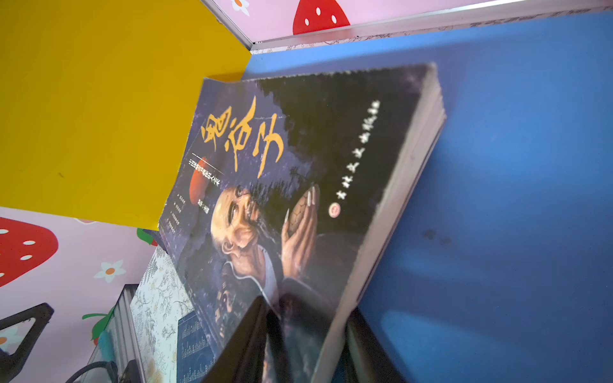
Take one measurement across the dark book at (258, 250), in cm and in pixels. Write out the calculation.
Physical span: about 14.7 cm
Edges: (213, 352), (337, 72)
Span in the image = sqrt((337 - 213)^2 + (352 - 72)^2) = 306 px
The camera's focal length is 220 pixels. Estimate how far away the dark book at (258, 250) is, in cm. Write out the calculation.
Depth = focal length * physical span / span in the image = 220 * 14.7 / 306 = 10.6 cm
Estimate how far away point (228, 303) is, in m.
0.118
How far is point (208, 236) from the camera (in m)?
0.147
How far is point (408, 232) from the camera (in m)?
0.092
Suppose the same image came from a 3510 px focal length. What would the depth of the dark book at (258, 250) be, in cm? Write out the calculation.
Depth = focal length * physical span / span in the image = 3510 * 14.7 / 306 = 168.6 cm
